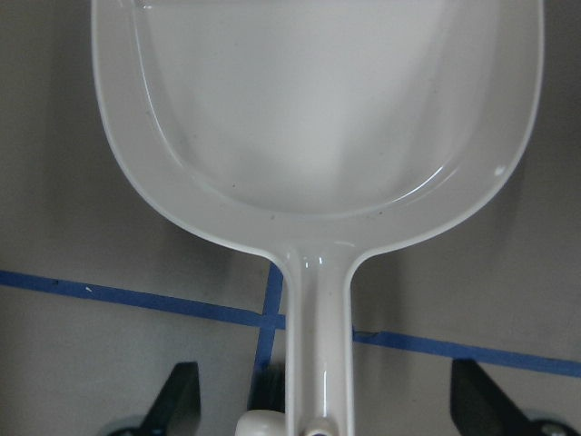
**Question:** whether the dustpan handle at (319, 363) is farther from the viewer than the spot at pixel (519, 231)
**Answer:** Nope

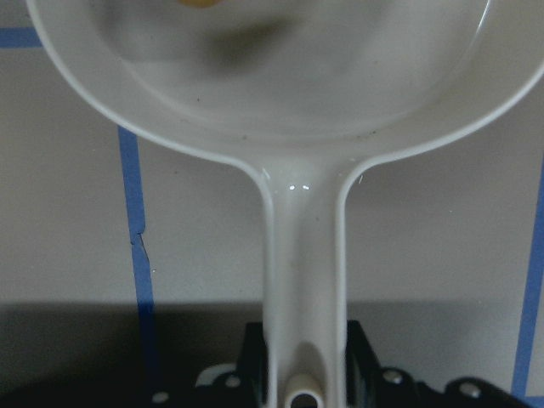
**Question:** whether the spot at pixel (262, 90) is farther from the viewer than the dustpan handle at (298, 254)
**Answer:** Yep

